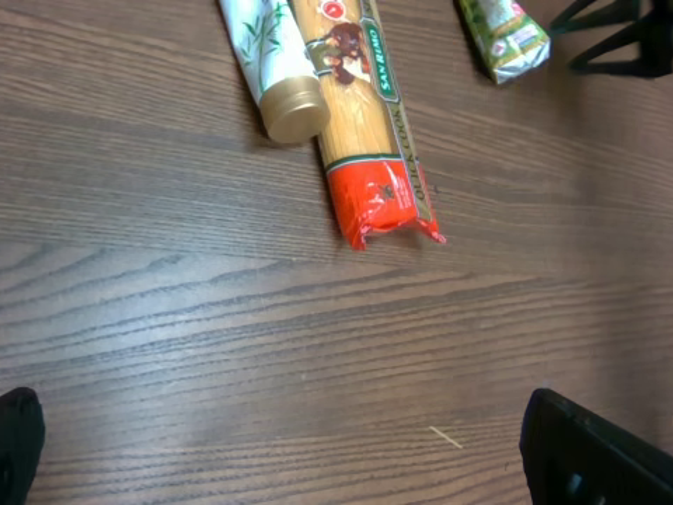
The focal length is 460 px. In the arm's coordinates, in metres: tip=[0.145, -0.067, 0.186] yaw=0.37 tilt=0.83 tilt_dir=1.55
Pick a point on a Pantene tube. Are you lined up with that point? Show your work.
Pantene tube: pixel (265, 35)
Going straight down, the gripper lands at: (144, 397)
Offset right in the image ≈ 0.058 m
Offset up in the image ≈ 0.254 m
Image right, in the arm's axes = (cos(yaw), sin(yaw)) = (cos(0.37), sin(0.37)) = (0.932, 0.362)
Image up, in the arm's axes = (-sin(yaw), cos(yaw)) = (-0.362, 0.932)
Move = offset right · image right + offset up · image up = 0.058 · (0.932, 0.362) + 0.254 · (-0.362, 0.932) = (-0.038, 0.258) m
Goal = tip + move = (0.145, -0.067) + (-0.038, 0.258) = (0.107, 0.191) m
Length of the move = √((-0.038)² + 0.258²) = 0.261 m
Lined up (within 0.02 m)? 0.261 ≥ 0.02, so no
